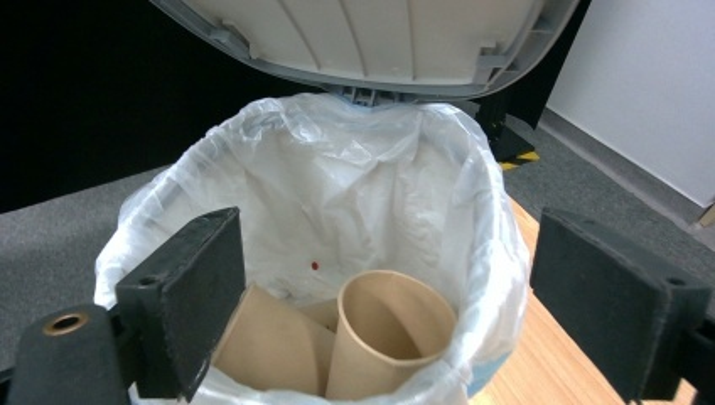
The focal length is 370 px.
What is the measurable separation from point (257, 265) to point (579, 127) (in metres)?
1.60

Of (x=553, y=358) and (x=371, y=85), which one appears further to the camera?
(x=553, y=358)

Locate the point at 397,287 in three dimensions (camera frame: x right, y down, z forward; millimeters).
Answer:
(26, 54, 230)

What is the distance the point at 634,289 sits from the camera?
6.6 cm

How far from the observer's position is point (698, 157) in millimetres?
1166

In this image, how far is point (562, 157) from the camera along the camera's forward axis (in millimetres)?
1511

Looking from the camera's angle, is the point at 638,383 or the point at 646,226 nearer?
the point at 638,383

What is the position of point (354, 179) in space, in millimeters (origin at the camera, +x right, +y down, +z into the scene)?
(-1, -17, 280)

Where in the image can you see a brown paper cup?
(390, 334)

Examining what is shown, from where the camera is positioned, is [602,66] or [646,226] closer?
[646,226]

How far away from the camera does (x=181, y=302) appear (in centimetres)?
6.8

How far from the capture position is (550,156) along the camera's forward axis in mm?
1526

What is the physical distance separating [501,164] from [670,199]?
571 mm

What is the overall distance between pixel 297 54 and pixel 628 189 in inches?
61.10

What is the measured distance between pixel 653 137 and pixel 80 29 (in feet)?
5.53

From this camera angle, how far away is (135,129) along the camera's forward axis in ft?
3.00

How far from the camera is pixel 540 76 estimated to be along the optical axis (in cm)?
129.7

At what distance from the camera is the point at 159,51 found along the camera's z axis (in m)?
0.82
